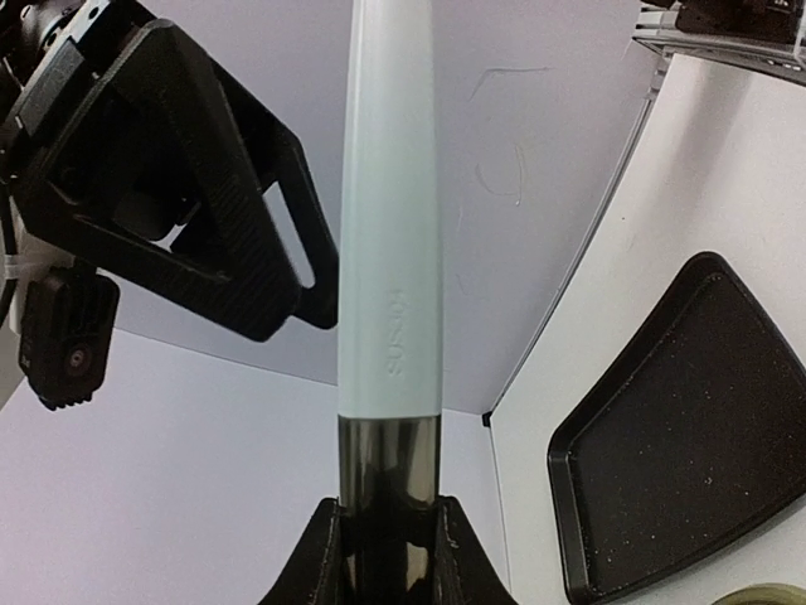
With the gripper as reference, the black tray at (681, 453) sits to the right.
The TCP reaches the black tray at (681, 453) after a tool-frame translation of 0.267 m right, 0.177 m down and 0.162 m forward.
